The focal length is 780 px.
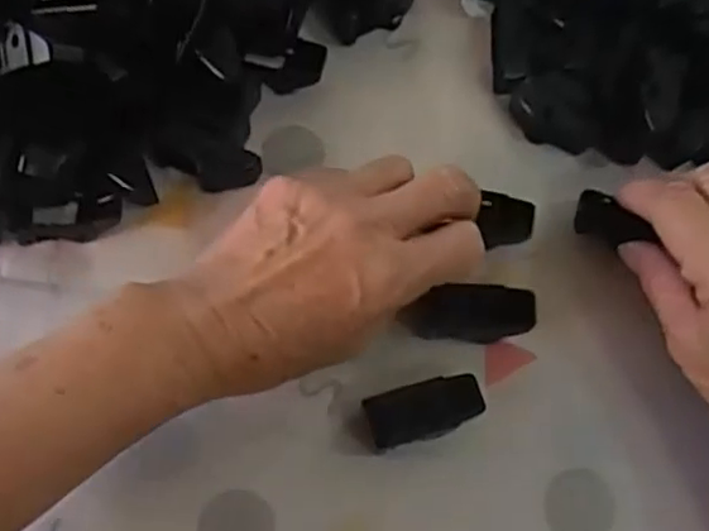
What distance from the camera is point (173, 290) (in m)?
0.30

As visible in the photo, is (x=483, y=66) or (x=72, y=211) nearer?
(x=72, y=211)

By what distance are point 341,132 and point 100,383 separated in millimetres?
185

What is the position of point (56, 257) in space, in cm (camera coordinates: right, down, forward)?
(-13.8, -0.4, 35.8)

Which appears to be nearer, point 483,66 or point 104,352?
point 104,352

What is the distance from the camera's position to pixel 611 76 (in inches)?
15.02

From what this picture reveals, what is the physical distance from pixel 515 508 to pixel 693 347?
10.0 cm

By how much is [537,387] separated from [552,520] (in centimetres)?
5.7

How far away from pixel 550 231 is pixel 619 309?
0.160 feet

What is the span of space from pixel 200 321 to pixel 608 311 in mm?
187

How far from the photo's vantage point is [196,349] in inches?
11.38

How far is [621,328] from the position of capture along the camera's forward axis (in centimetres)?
35.4

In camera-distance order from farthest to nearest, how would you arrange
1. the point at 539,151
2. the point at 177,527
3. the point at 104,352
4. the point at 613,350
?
the point at 539,151 → the point at 613,350 → the point at 177,527 → the point at 104,352

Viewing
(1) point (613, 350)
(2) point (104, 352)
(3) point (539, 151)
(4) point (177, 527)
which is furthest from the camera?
(3) point (539, 151)

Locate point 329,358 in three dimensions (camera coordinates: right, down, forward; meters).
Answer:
(-0.010, 0.037, 0.307)

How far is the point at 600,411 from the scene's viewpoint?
0.34 metres

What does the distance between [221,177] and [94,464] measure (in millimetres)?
151

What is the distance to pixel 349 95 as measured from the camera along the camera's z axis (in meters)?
0.40

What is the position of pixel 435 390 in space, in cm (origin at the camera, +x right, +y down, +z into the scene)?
(3.4, 5.3, 32.7)

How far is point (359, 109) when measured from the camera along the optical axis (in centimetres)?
40.2

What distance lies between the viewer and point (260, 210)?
318 mm

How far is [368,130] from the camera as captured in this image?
398 mm

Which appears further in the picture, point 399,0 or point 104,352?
point 399,0
